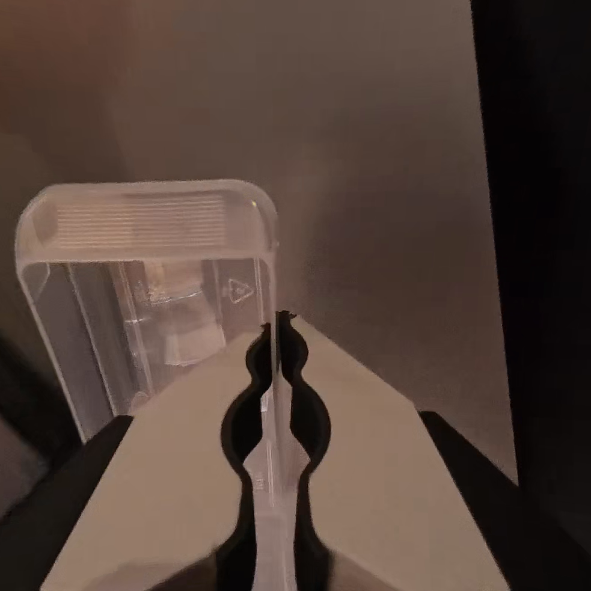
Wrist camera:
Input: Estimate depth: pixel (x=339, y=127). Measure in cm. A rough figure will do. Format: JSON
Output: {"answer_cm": 18}
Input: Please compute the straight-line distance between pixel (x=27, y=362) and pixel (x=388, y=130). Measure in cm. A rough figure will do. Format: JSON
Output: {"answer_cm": 17}
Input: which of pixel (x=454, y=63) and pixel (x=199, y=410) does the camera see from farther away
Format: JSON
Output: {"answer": "pixel (x=454, y=63)"}
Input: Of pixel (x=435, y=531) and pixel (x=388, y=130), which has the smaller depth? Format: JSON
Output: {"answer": "pixel (x=435, y=531)"}
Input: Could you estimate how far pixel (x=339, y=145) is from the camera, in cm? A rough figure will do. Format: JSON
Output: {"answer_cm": 18}
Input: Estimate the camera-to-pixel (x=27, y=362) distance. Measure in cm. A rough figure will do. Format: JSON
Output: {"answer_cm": 20}
